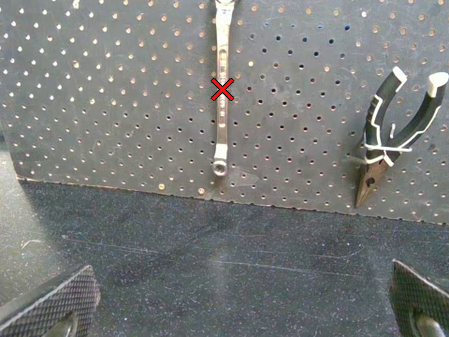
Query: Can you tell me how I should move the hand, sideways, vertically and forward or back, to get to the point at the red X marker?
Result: 3.1 centimetres left, then 0.7 centimetres up, then 25.2 centimetres forward
